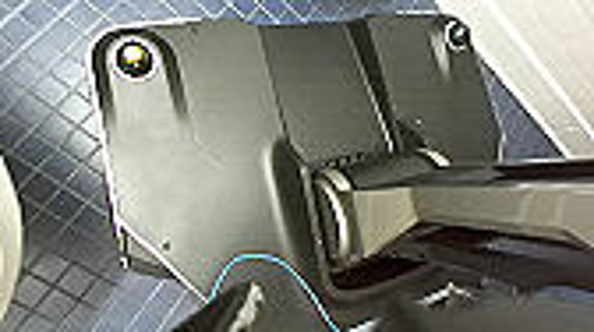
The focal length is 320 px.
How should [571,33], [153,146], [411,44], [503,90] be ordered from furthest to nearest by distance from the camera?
[503,90], [571,33], [411,44], [153,146]

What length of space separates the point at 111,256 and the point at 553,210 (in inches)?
27.46

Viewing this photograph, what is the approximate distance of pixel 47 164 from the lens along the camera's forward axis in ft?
1.96

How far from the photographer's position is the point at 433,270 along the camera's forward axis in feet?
1.57

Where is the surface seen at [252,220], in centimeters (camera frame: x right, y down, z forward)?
(-5.1, 5.9, 41.0)

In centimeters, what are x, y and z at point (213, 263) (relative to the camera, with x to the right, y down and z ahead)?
(-9.5, 10.7, 38.4)

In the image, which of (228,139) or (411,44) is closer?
(228,139)

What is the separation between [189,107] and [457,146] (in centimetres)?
45.1

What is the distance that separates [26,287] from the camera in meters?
0.58

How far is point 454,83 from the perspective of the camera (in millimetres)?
572

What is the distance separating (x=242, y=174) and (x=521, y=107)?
3.052 ft

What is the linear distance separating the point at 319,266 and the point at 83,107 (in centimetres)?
55.7

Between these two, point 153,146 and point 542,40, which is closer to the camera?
point 153,146

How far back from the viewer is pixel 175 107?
39.9 centimetres

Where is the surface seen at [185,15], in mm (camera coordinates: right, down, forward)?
(-232, -348, 688)

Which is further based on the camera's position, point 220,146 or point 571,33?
point 571,33

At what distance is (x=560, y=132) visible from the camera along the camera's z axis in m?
0.95

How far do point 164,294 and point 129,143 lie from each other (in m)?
0.42

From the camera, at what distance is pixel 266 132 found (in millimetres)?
435

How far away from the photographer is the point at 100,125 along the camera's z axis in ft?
1.21

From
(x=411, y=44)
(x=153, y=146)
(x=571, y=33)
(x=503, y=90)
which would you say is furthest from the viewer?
(x=503, y=90)

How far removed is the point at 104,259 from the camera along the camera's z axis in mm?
627

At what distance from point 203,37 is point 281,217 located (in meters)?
0.27
